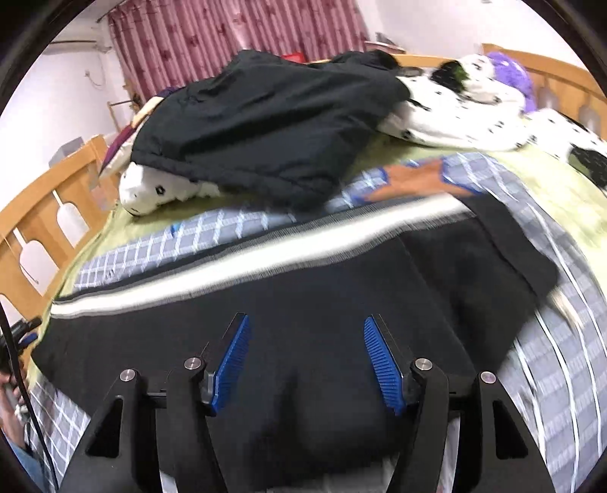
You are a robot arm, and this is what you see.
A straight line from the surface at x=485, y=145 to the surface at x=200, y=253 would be 25.5 in long.
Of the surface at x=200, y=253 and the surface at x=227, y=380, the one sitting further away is the surface at x=200, y=253.
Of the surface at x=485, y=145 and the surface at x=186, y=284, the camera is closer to the surface at x=186, y=284.
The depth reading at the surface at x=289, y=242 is 10.6 in.
